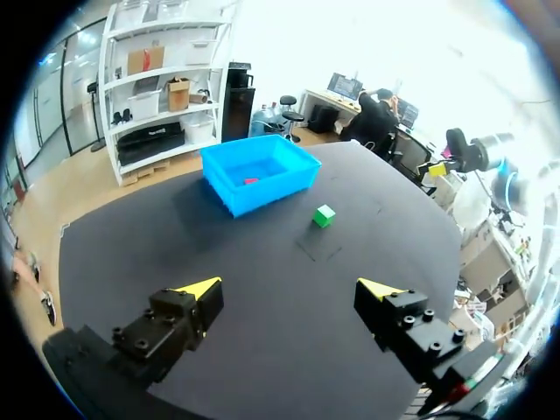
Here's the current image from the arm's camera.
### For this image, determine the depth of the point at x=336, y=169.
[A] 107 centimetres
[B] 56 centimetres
B

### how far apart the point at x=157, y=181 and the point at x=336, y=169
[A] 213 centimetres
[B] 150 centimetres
B

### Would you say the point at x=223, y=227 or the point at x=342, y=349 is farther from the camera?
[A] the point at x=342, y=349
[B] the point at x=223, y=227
B

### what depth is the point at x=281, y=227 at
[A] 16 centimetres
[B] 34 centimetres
B

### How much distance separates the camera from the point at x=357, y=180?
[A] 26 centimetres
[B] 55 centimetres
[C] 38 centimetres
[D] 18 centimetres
B

